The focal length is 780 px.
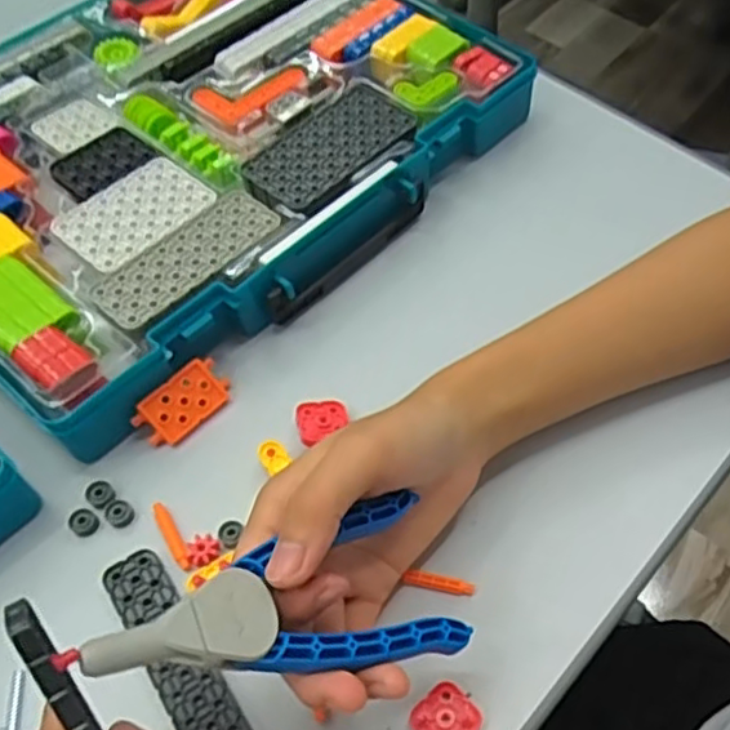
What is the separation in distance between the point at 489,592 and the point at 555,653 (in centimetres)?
4.0

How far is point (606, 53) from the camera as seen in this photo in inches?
65.81

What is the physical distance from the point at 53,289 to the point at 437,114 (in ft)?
0.777

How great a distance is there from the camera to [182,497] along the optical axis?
387 millimetres

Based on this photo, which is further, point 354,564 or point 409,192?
point 409,192

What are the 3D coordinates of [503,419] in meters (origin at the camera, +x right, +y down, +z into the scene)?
(0.064, 0.025, 0.344)

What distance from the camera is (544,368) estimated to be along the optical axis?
0.353m

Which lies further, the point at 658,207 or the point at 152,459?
the point at 658,207

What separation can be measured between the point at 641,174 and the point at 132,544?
1.210 feet

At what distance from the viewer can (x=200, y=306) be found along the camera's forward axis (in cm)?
40.9

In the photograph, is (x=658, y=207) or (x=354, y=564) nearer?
(x=354, y=564)

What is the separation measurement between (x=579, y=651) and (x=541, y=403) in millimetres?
114

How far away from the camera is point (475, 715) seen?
1.032 feet

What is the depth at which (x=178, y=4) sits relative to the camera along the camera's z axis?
1.889 feet

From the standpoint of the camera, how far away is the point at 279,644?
10.40 inches

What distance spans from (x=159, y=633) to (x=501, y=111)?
37.5 cm

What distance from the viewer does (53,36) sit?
1.746ft

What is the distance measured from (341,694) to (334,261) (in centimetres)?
25.4

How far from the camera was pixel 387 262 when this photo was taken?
1.558 feet

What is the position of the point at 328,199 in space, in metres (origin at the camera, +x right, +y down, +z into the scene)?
(-0.017, -0.090, 0.442)

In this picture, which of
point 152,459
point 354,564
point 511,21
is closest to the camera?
point 354,564

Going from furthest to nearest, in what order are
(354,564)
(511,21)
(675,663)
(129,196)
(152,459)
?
(511,21) → (675,663) → (129,196) → (152,459) → (354,564)

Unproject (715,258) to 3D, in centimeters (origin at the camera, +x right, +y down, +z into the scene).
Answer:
(17.6, -5.3, 37.1)
